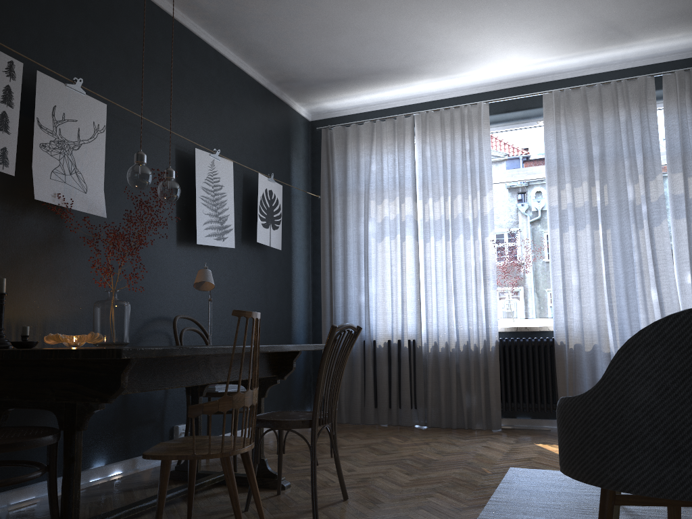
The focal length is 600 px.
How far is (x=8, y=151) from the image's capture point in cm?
274

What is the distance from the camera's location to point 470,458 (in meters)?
3.74

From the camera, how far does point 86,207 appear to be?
3.13m

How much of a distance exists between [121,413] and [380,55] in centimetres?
327

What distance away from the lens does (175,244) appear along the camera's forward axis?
3.97 m

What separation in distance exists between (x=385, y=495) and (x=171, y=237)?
214 centimetres

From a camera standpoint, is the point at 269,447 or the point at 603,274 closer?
the point at 269,447

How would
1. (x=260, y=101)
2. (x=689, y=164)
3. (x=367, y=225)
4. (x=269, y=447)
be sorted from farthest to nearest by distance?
(x=367, y=225), (x=260, y=101), (x=689, y=164), (x=269, y=447)

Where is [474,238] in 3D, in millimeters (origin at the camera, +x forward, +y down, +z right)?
(5059, -255, 1081)

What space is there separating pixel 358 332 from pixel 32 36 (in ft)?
7.25

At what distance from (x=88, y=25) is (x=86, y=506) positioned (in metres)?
2.55

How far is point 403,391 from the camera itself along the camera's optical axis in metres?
5.17

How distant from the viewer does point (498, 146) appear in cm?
551

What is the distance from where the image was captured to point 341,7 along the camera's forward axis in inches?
161

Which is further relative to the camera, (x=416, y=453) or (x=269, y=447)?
(x=269, y=447)

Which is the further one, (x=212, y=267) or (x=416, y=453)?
(x=212, y=267)

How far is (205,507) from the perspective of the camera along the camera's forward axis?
2700mm

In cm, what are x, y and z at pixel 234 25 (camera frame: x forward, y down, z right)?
(430, -175, -80)

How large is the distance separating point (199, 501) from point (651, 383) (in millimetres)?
2128

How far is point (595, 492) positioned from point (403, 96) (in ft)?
12.7

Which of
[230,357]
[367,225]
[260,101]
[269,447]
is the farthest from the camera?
[367,225]

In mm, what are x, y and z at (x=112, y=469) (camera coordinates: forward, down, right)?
(3309, 1106, -1289)

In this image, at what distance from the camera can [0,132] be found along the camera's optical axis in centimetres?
271
